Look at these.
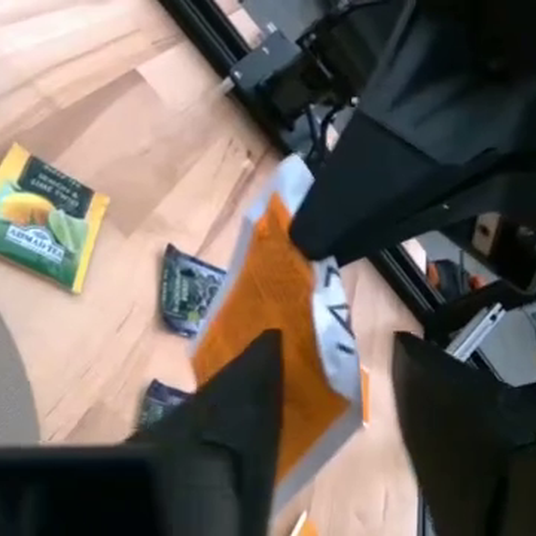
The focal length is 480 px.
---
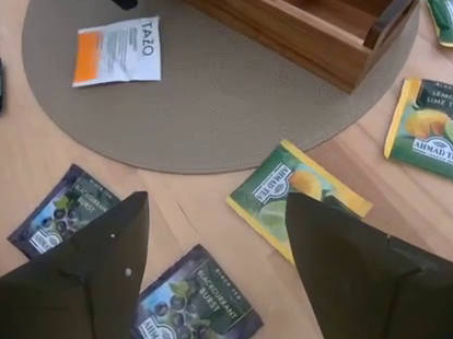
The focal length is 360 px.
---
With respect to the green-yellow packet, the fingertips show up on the left side of the frame.
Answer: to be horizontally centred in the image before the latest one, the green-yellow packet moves right.
